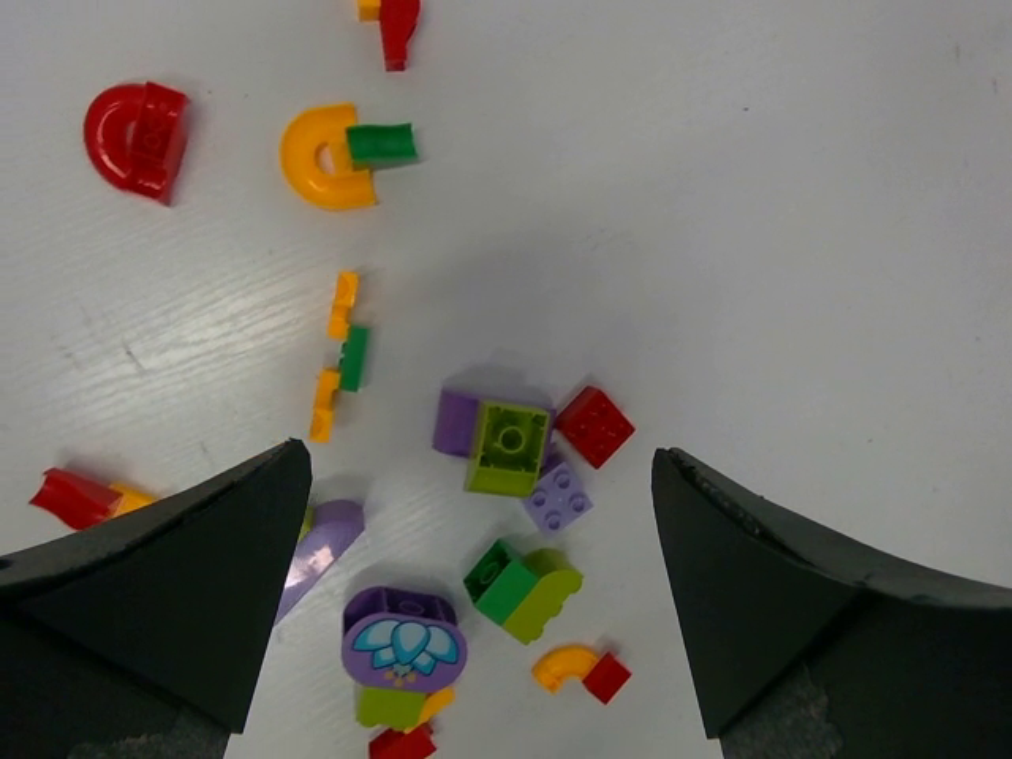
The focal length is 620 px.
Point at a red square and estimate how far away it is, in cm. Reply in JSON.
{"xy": [592, 422], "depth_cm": 33.0}
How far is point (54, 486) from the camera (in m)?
0.27
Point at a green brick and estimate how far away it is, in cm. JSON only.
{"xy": [500, 581], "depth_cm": 31.4}
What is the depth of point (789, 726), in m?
0.08
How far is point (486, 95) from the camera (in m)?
0.32
